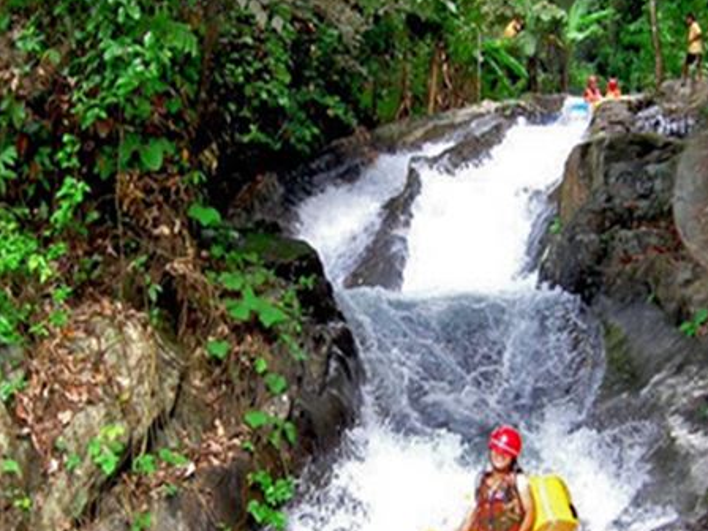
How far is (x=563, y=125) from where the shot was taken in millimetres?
15639

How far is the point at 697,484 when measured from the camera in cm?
577

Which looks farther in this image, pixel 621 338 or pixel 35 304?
pixel 621 338

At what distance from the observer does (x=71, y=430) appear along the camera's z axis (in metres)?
5.56

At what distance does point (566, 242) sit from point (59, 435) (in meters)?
5.73

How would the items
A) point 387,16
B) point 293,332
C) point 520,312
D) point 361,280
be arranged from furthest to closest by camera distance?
point 387,16 → point 361,280 → point 520,312 → point 293,332

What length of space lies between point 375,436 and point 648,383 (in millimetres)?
2279

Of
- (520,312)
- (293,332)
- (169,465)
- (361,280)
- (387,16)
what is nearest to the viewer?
(169,465)

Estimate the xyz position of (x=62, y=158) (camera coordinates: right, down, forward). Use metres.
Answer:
(-2.06, -0.75, 6.35)

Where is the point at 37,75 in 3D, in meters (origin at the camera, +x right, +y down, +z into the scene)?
(-2.26, -1.36, 6.42)

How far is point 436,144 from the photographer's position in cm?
1435

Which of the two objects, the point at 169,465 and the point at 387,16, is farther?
the point at 387,16

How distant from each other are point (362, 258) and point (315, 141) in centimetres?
269

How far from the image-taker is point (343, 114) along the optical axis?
537 inches

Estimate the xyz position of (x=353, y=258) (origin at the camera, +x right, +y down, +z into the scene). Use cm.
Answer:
(-1, -9, 1123)

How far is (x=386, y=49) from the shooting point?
15.1 metres

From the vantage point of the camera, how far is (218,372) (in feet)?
21.6

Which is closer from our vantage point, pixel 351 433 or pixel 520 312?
pixel 351 433

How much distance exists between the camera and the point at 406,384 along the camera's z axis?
7913mm

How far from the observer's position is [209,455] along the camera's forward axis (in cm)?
613

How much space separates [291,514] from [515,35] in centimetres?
1606

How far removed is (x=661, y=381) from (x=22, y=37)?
548 cm

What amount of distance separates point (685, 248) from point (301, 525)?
13.9ft
